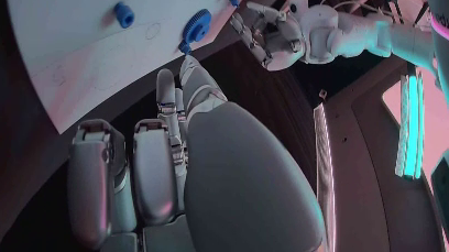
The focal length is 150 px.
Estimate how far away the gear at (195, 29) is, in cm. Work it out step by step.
Real size: about 7.8 cm
Endpoints: (181, 50), (209, 11)
Apparent size = sqrt((209 - 181)^2 + (50 - 11)^2) = 48 px
Distance from the camera = focal length * real size / apparent size = 150 * 7.8 / 48 = 24.4 cm
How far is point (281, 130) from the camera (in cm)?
142.5
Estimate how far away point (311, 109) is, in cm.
260.2
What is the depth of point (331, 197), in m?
1.388
